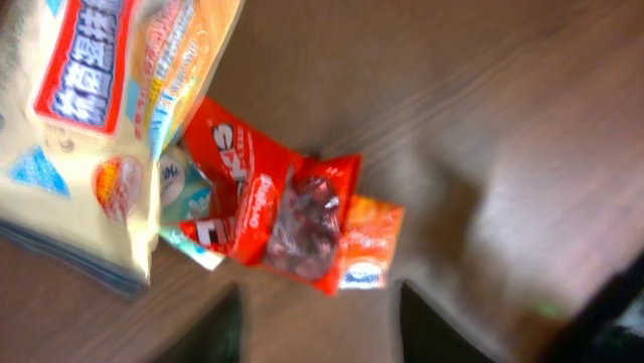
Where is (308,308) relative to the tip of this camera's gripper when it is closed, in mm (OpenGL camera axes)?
(-12, -73, -183)

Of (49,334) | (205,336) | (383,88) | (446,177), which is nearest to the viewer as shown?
(205,336)

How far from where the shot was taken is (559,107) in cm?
36.5

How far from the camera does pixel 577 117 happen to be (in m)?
0.375

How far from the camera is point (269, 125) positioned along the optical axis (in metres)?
0.260

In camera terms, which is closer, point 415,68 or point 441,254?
point 415,68

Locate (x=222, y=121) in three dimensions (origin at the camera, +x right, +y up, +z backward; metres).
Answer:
(-0.060, 0.036, -0.196)

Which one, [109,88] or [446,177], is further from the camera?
[446,177]

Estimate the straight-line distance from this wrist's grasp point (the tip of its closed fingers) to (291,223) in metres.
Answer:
0.127

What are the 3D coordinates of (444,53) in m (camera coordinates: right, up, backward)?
(0.116, 0.122, -0.310)

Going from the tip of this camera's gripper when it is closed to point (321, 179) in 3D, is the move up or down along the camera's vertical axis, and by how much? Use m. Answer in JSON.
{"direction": "up", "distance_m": 0.035}

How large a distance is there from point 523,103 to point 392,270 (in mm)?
228

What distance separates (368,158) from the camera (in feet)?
0.950

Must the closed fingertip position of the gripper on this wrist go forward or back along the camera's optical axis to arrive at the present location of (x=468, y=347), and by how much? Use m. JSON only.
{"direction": "back", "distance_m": 0.036}

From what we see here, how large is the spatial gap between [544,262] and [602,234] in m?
0.101

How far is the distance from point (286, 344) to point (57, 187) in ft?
0.660

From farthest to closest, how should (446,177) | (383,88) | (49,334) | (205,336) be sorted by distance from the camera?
(446,177) > (383,88) > (49,334) > (205,336)

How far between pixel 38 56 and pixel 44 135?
44mm

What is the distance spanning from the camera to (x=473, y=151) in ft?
1.074

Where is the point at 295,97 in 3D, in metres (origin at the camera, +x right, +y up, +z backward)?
(-0.023, 0.069, -0.266)

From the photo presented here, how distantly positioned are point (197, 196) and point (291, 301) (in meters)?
0.122

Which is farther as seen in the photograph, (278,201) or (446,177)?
(446,177)

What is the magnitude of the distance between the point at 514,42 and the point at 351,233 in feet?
0.888

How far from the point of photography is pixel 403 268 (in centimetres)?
30.7

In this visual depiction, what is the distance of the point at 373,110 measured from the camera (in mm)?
289

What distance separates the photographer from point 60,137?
19.0 centimetres

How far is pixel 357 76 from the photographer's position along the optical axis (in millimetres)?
282
